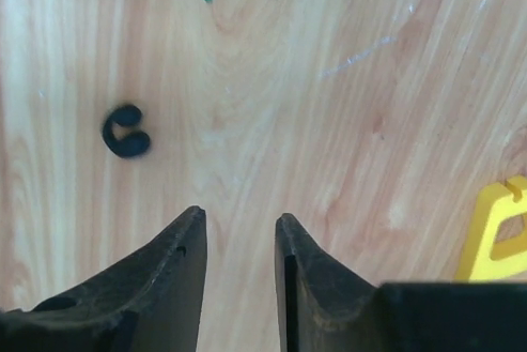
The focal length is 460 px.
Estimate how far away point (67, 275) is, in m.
0.260
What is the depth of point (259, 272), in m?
0.287
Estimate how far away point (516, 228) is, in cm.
31.4
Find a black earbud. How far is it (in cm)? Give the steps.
Location: (127, 147)
Endpoints: (116, 108), (132, 158)
Size in pixels = sqrt((132 - 116)^2 + (158 - 108)^2) = 52 px
Physical size ≈ 2.6 cm
Depth = focal length * physical size / size in pixels = 460 * 2.6 / 52 = 23.0 cm
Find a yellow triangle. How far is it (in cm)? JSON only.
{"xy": [493, 261], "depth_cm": 30.4}
